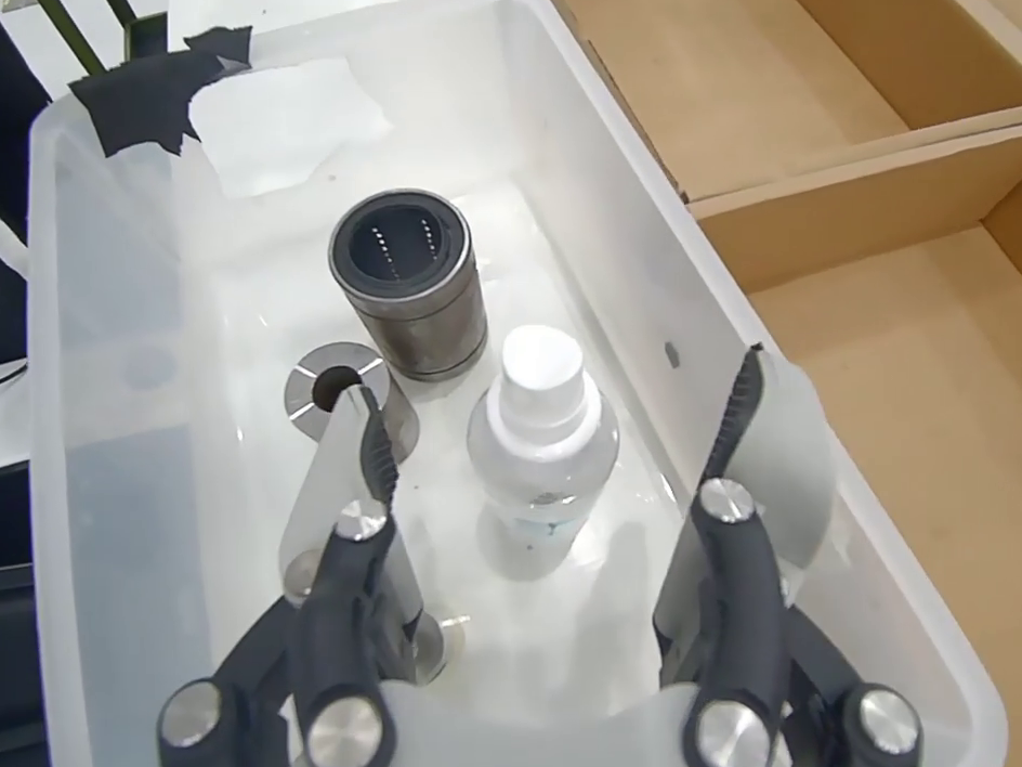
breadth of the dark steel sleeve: 4.7 cm.
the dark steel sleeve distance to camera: 17.8 cm.
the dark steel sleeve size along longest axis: 7.8 cm.
